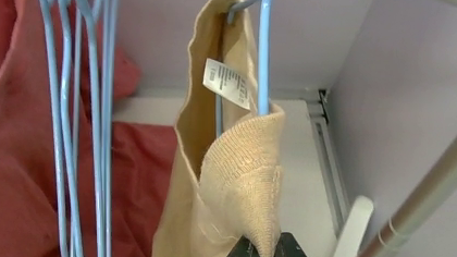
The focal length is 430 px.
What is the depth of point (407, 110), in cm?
52.9
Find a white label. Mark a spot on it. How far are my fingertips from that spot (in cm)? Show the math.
Where the fingertips would meet: at (267, 240), depth: about 14.9 cm
White label: at (223, 81), depth: about 19.5 cm
Ahead = object depth - fingertip depth = 19.5 - 14.9 = 4.6 cm
Right of the fingertips: about -2.0 cm
Down from the fingertips: about -6.6 cm
Straight-line distance = sqrt(ahead^2 + right^2 + down^2) = sqrt(4.6^2 + (-2.0)^2 + (-6.6)^2) = 8.3 cm
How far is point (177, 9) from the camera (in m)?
0.576
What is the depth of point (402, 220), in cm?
31.2
